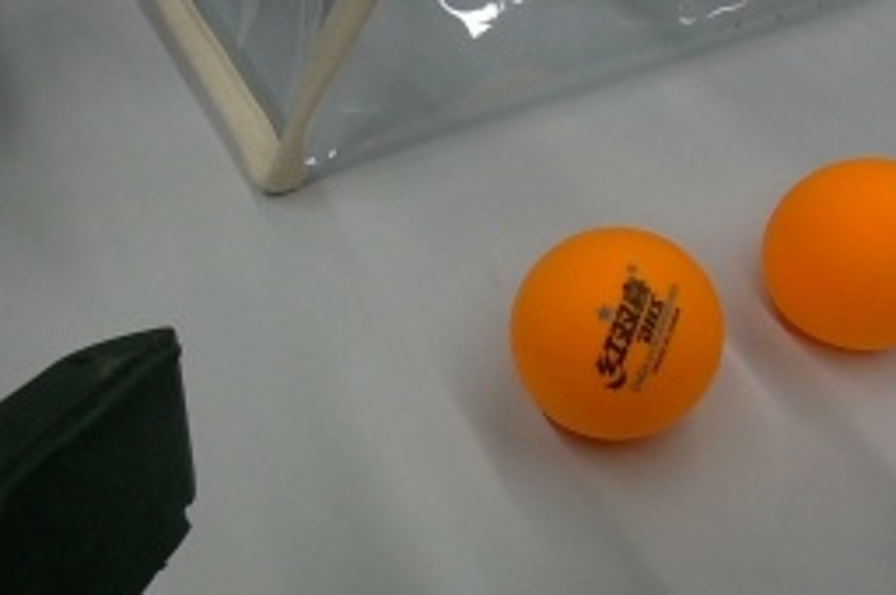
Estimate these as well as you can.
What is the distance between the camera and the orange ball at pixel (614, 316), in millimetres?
126 millimetres
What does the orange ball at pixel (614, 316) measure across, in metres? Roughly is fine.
0.04 metres
